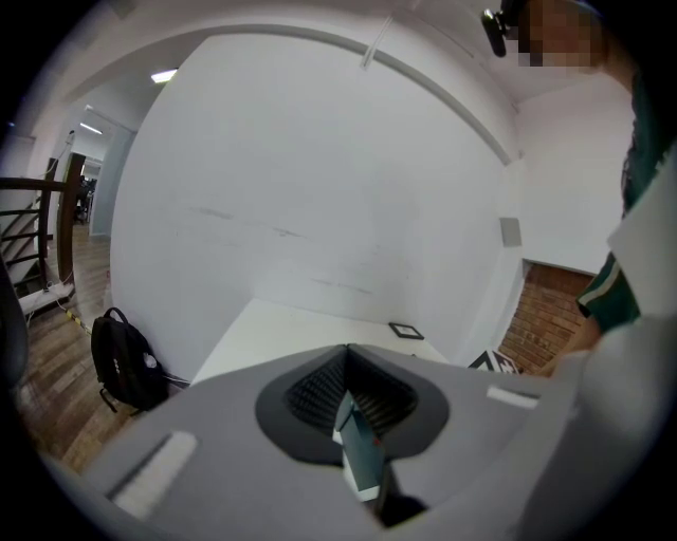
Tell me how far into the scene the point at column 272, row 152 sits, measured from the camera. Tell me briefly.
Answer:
In this image, the depth of the point at column 272, row 152 is roughly 0.493 m.
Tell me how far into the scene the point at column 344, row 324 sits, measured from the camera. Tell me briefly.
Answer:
In this image, the depth of the point at column 344, row 324 is roughly 0.624 m.
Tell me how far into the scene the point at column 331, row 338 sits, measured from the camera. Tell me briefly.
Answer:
In this image, the depth of the point at column 331, row 338 is roughly 0.506 m.
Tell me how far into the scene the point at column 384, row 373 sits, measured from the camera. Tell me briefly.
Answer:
In this image, the depth of the point at column 384, row 373 is roughly 0.067 m.
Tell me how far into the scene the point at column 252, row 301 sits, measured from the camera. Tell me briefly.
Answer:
In this image, the depth of the point at column 252, row 301 is roughly 0.553 m.
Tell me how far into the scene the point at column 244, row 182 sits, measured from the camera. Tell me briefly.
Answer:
In this image, the depth of the point at column 244, row 182 is roughly 0.497 m.
